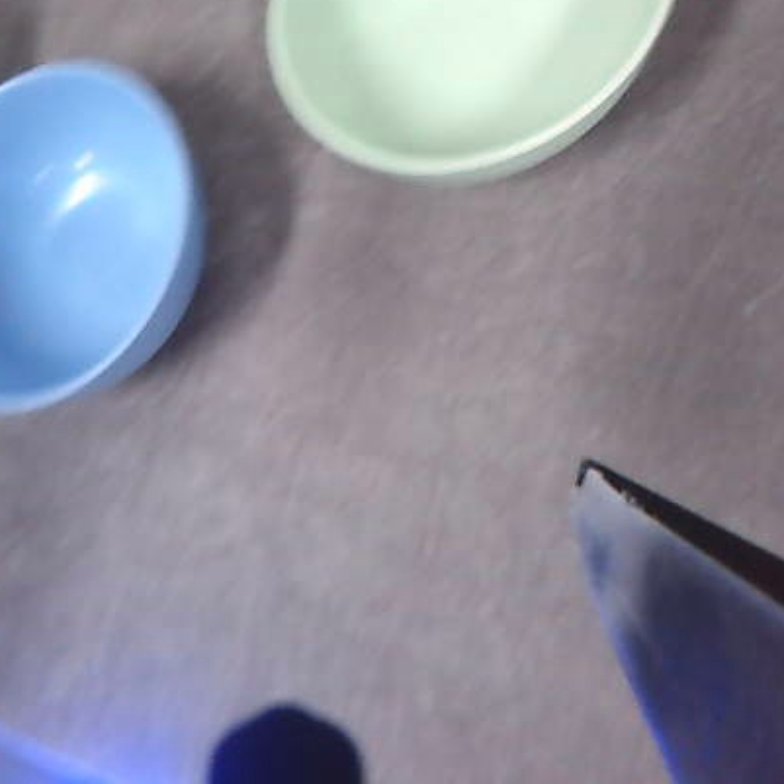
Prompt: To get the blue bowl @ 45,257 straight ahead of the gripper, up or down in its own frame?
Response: It's down.

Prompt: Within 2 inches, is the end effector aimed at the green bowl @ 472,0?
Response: No

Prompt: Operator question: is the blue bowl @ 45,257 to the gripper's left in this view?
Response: Yes

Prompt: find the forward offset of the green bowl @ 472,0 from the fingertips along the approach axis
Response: Roughly 10.0 inches ahead of the tips.

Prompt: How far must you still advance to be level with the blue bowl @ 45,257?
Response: That'd be 10.3 inches.

